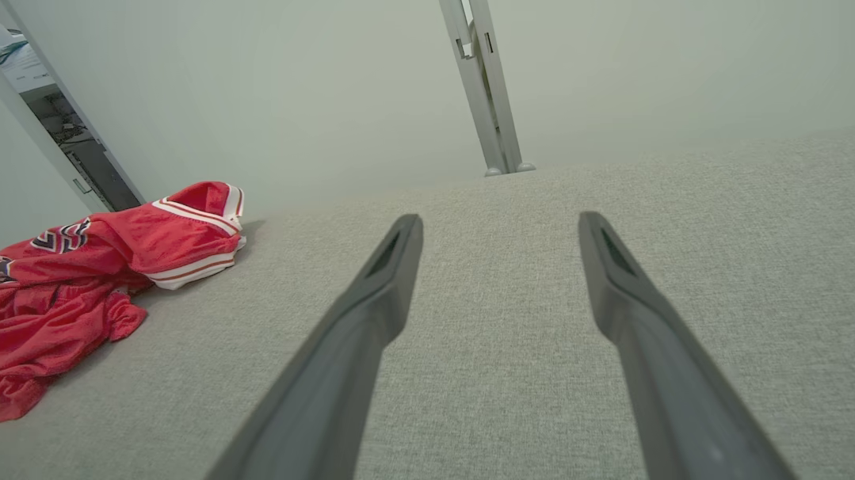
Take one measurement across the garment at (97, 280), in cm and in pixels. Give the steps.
Real size ≈ 13.4 cm
Edges: (58, 226), (134, 331)
Size in the image = √((134 − 58)² + (331 − 226)²) = 130 px
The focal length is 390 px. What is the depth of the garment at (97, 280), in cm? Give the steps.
Depth = focal length × real size ÷ size in the image = 390 × 13.4 ÷ 130 = 40.2 cm
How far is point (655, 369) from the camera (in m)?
0.07
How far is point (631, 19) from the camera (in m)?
0.64
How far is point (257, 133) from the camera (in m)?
0.88
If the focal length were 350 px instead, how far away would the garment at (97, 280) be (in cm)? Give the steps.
Depth = focal length × real size ÷ size in the image = 350 × 13.4 ÷ 130 = 36.1 cm
